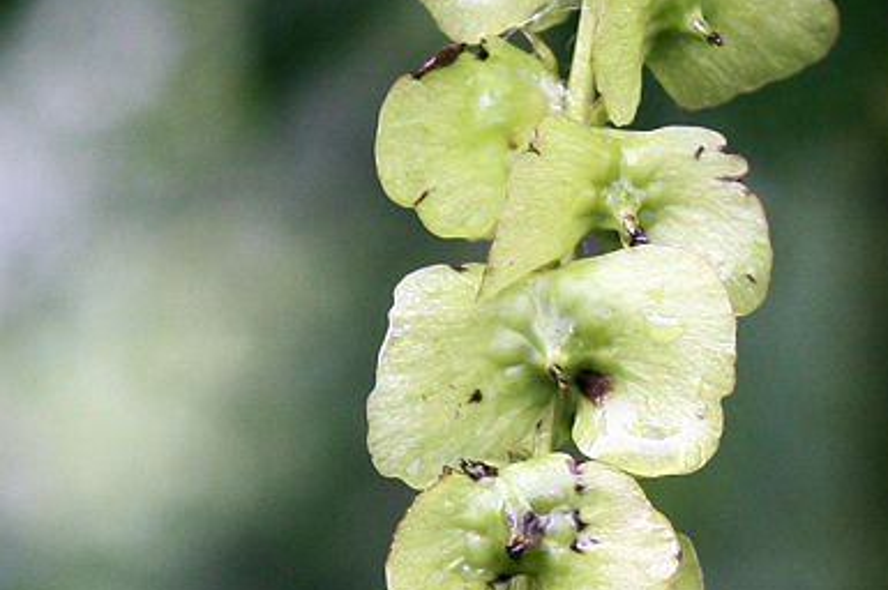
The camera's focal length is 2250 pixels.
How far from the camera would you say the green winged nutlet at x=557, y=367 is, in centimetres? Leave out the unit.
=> 13.6
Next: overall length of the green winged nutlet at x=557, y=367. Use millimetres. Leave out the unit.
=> 22
